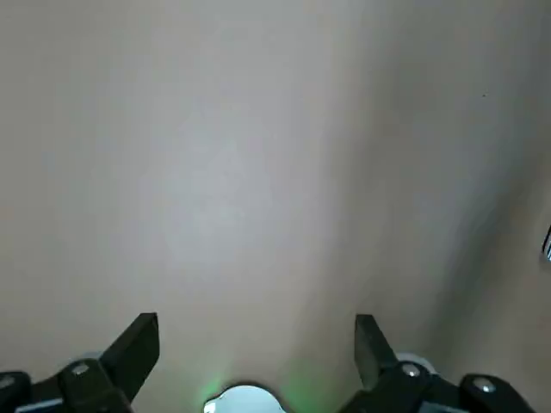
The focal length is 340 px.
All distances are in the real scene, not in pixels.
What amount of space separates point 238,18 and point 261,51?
0.196ft

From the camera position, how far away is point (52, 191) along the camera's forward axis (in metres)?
0.604

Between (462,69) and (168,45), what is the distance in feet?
1.564

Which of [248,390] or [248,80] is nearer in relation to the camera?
[248,80]

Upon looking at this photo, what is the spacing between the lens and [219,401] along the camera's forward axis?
27.20 inches

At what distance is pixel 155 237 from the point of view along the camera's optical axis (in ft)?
2.036

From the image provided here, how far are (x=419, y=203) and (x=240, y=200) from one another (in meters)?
0.318

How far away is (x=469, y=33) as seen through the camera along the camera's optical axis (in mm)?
520

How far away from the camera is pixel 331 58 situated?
0.535 meters

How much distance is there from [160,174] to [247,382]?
0.461m

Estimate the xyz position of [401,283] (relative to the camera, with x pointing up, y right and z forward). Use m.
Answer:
(-0.137, 0.236, 0.630)

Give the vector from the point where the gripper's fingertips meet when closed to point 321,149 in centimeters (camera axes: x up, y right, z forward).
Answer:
(15.7, 8.4, 41.6)

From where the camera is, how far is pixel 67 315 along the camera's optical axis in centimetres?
66.9

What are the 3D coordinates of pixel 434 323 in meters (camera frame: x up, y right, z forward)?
(-0.221, 0.308, 0.649)

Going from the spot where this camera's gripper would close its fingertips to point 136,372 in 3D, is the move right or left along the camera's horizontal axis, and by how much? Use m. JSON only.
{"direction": "left", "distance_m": 0.043}

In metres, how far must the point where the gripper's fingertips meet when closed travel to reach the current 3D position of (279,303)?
0.508

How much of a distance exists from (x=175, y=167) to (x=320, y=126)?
10.31 inches

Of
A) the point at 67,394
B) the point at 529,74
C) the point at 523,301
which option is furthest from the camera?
the point at 523,301

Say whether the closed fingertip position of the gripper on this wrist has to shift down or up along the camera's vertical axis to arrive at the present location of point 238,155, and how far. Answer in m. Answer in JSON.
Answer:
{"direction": "up", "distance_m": 0.148}

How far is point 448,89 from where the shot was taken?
0.542m

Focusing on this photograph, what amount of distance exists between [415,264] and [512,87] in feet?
1.103

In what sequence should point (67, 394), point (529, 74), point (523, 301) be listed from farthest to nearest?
point (523, 301), point (529, 74), point (67, 394)

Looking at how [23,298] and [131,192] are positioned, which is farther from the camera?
[23,298]

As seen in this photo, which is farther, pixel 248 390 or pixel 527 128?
pixel 248 390

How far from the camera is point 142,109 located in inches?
22.20

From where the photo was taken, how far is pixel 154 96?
558 millimetres

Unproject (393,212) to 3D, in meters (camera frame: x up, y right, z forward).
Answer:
(-0.003, 0.207, 0.596)
